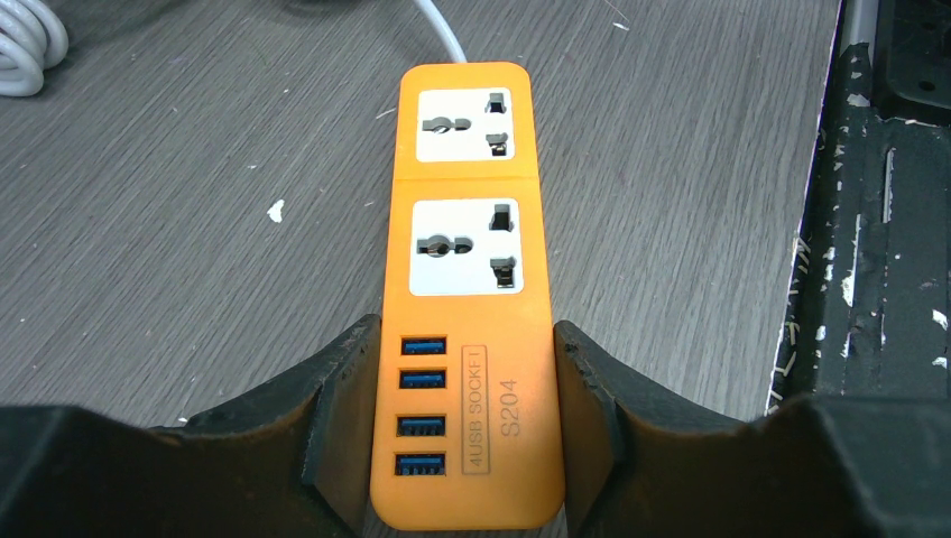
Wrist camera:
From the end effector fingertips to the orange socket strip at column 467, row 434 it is 35 mm.
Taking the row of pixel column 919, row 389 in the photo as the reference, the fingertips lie above it.
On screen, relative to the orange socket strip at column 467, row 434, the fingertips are higher.
